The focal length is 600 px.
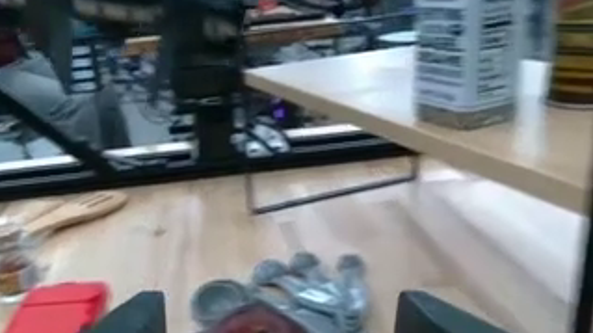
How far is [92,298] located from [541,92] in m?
0.317

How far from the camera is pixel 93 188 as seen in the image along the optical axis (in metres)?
0.741

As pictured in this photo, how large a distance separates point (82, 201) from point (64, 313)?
1.329ft

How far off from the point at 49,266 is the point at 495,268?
1.276ft

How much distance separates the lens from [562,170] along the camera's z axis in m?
0.278

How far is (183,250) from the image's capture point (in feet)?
1.821

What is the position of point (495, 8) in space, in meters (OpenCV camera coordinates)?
(0.104, -0.083, 0.342)

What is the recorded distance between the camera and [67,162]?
0.802 metres

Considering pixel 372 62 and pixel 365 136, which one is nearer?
pixel 372 62

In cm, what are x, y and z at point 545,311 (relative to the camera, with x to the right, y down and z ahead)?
(16.9, 10.0, 42.4)

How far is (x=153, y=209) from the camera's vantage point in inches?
26.05

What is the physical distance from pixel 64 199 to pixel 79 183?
0.109 ft

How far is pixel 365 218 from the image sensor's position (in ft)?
1.977

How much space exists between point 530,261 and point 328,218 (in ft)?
0.628

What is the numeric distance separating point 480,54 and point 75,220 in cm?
45.9

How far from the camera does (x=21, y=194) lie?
730 mm

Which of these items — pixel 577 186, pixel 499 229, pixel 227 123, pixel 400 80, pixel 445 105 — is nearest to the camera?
pixel 577 186

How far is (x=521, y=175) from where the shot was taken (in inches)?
11.41

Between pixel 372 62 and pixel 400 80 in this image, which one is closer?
pixel 400 80

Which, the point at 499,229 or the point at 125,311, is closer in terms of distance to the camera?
the point at 125,311

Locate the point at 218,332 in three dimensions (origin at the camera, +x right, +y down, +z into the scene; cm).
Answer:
(-3.8, 8.1, 28.6)

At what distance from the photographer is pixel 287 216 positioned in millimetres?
619

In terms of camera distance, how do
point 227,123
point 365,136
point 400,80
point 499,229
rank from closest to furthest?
1. point 400,80
2. point 499,229
3. point 227,123
4. point 365,136
